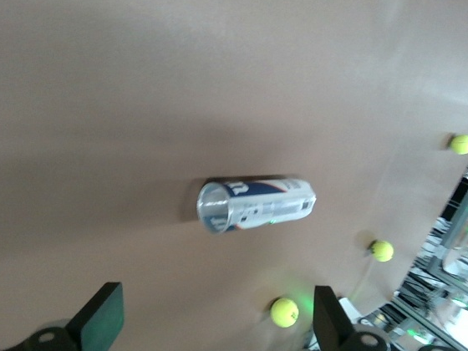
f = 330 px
the can at x=233, y=206 relative offset (hand frame): Right: 0.1 inches, then up: 0.1 inches, then forward: 11.5 inches.
